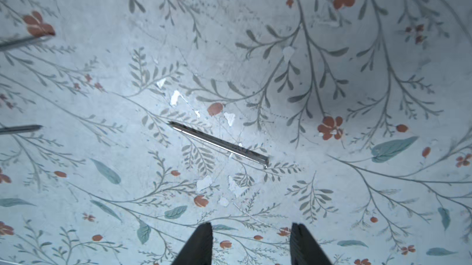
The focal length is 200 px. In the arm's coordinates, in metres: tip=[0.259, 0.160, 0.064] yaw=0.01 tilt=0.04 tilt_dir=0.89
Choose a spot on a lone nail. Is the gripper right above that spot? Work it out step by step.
Lone nail: pixel (218, 143)
Spot straight below the gripper: (253, 159)
Offset right in the image ≈ -0.025 m
Offset up in the image ≈ 0.014 m
Image right, in the arm's axes = (cos(yaw), sin(yaw)) = (cos(0.01), sin(0.01)) = (1.000, 0.010)
Image up, in the arm's axes = (-sin(yaw), cos(yaw)) = (-0.010, 1.000)
Move = offset right · image right + offset up · image up = -0.025 · (1.000, 0.010) + 0.014 · (-0.010, 1.000) = (-0.025, 0.014) m
New position = tip + move = (0.259, 0.160) + (-0.025, 0.014) = (0.234, 0.174) m
Distance to move = √((-0.025)² + 0.014²) = 0.029 m
Lined up (within 0.02 m)? 0.029 ≥ 0.02, so no
